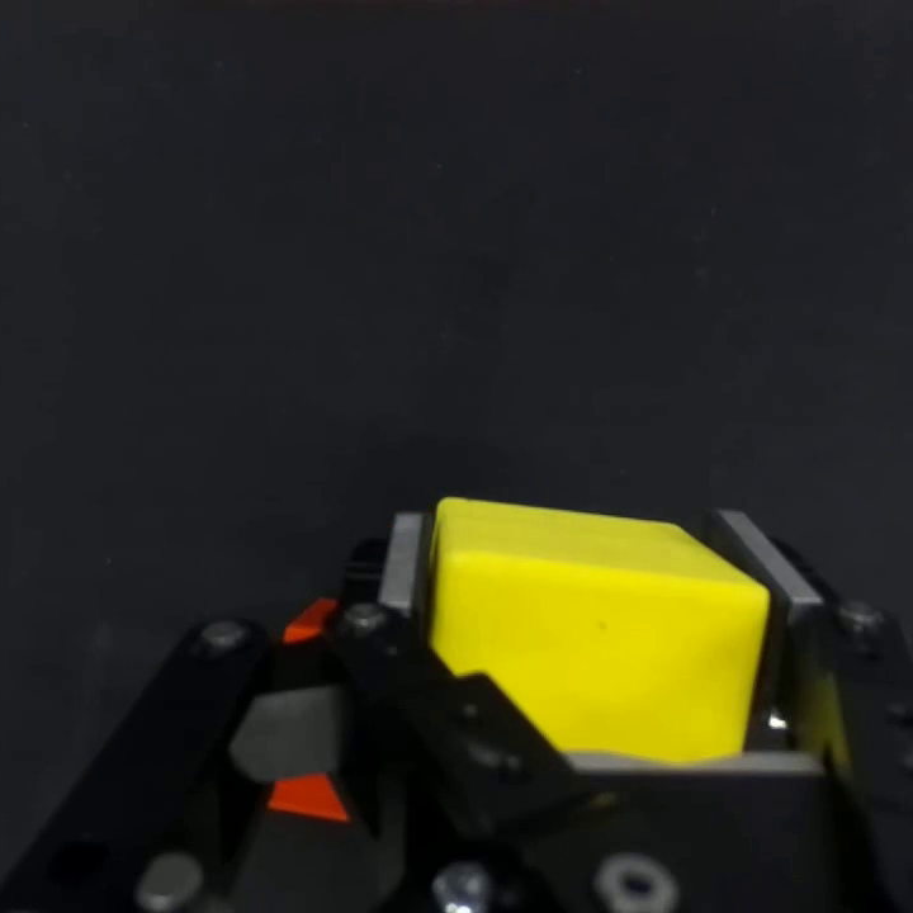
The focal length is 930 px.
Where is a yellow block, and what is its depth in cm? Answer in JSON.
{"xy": [595, 610], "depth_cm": 13.9}
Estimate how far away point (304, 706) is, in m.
0.12
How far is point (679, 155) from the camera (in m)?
0.28
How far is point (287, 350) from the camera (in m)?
0.30
